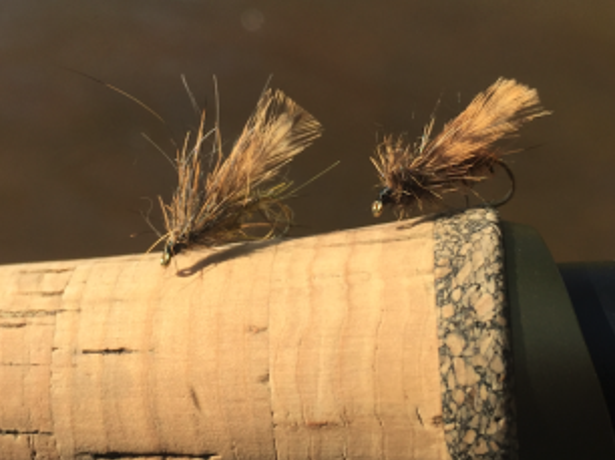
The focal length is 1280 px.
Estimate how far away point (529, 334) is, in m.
0.063
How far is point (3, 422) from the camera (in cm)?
7.0
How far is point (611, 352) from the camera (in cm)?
6.2
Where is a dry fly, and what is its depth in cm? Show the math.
Position in the image: (234, 175)
Edges: (149, 250), (304, 111)
Apparent size = √((304 - 149)² + (250 - 111)²) = 208 px
Actual size ≈ 1.3 cm
Distance from the camera = focal length × actual size / apparent size = 1280 × 1.3 / 208 = 8.0 cm
